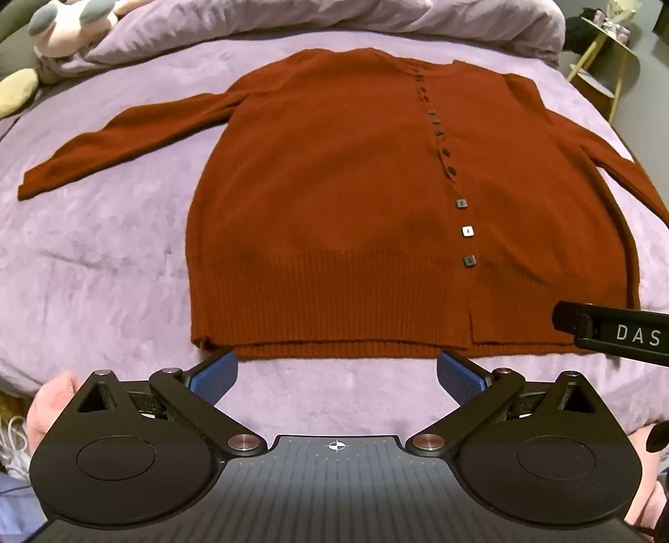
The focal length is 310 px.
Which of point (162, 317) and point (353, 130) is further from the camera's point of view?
point (353, 130)

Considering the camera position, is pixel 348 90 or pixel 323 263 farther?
pixel 348 90

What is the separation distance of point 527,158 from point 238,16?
642 millimetres

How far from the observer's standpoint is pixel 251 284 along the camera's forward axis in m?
0.229

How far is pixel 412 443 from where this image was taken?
62 mm

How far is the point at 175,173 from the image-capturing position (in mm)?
295

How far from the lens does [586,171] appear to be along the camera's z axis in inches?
11.88

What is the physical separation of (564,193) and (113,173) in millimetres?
547

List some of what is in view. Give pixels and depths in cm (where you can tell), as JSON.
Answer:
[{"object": "plush toy", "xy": [70, 25]}, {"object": "purple blanket", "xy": [104, 259], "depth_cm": 25.1}, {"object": "rust-red buttoned cardigan", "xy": [334, 200], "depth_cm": 26.4}]

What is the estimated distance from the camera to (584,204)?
11.07 inches

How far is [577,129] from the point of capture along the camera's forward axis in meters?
0.381

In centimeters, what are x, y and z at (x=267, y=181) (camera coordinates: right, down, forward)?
(-6.1, -8.6, 26.9)

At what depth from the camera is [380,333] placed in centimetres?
22.4

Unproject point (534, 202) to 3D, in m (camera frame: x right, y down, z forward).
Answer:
(0.209, -0.078, 0.274)

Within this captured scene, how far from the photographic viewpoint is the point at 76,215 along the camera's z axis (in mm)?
266

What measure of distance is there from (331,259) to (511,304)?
155 mm

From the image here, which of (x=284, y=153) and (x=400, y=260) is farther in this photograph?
(x=284, y=153)

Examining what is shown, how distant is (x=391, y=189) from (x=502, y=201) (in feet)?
0.374
